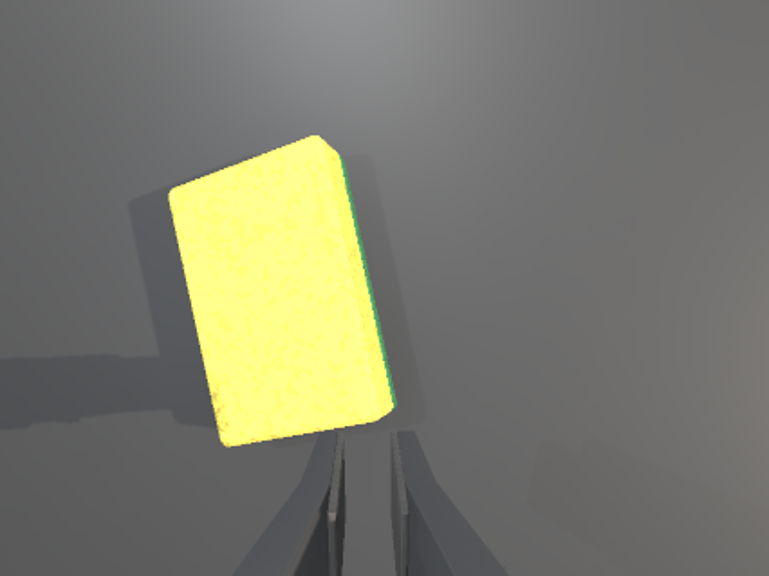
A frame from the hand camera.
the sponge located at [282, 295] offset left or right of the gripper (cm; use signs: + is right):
-3.3
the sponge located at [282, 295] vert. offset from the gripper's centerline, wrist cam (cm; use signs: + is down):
-3.4
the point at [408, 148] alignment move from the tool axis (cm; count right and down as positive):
[1.7, -9.0]
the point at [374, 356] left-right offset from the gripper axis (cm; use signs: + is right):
0.3
